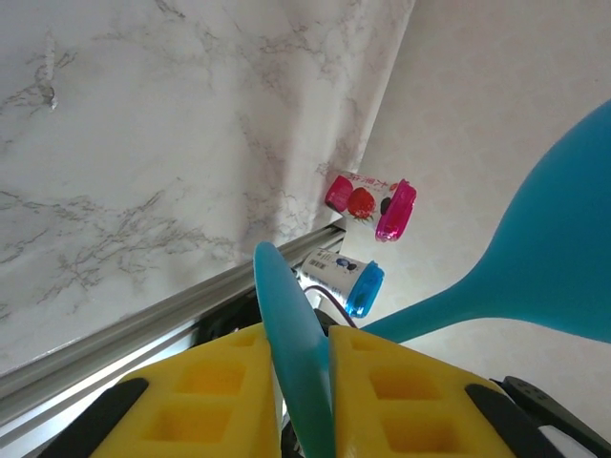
The range from the camera to pixel (60, 364) is 9.5 inches.
The distance from the camera to pixel (187, 322) exceeds that to pixel (299, 372) by 10.7 inches.
Along the viewing axis, pixel (582, 76) lies beyond pixel (229, 284) by 5.0 inches.
